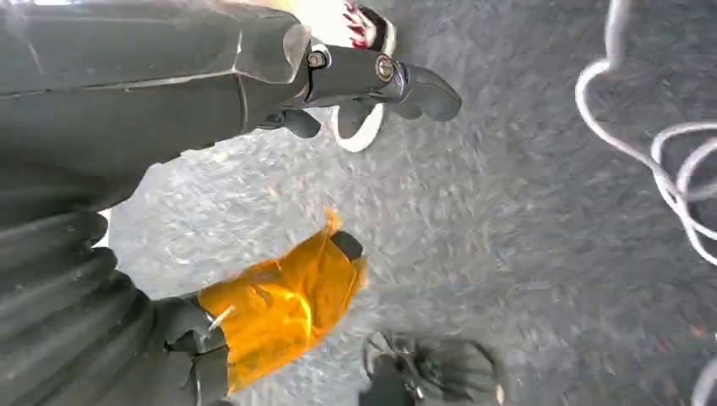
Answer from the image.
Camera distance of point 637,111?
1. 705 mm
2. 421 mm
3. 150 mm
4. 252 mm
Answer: 2
